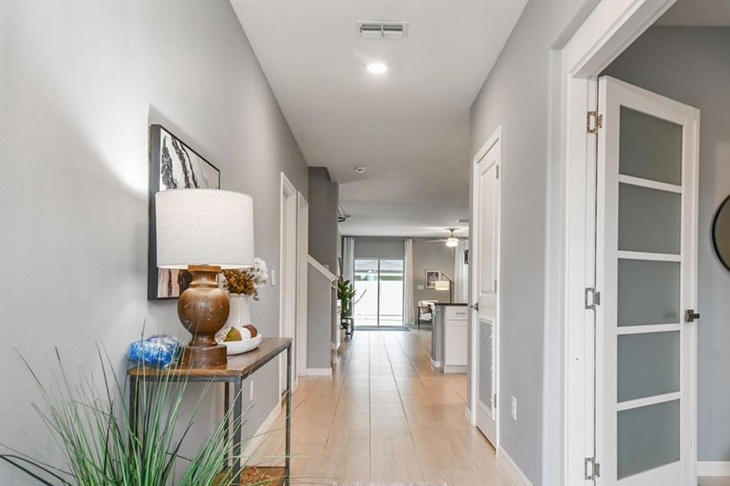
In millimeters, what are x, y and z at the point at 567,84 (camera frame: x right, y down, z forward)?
(880, -678, 2556)

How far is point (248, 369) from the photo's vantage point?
1.75 metres

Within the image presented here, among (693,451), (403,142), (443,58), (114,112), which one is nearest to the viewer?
(114,112)

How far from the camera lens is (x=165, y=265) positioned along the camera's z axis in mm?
1731

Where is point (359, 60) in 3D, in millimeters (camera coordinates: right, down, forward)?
(-38, -1160, 3812)

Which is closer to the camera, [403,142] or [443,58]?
[443,58]

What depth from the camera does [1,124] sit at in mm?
1157

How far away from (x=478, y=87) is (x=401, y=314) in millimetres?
11858

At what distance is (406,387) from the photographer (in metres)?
5.80

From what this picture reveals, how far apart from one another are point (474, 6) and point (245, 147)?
150cm

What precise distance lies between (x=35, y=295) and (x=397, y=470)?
234 cm

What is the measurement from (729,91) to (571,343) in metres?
1.85

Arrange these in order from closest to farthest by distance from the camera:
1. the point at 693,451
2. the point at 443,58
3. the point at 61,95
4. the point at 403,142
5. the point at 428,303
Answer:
the point at 61,95 < the point at 693,451 < the point at 443,58 < the point at 403,142 < the point at 428,303

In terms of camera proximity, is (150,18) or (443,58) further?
(443,58)

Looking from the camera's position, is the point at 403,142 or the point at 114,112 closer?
the point at 114,112

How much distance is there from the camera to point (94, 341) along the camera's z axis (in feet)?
5.06

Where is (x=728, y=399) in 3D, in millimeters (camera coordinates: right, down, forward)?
(1995, 865, 3085)

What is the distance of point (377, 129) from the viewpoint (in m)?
5.47

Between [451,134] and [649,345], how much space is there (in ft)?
11.0

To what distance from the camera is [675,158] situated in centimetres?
286

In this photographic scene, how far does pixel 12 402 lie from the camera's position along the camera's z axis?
1166mm

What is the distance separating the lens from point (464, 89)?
4.36 m

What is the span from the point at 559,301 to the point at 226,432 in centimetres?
153
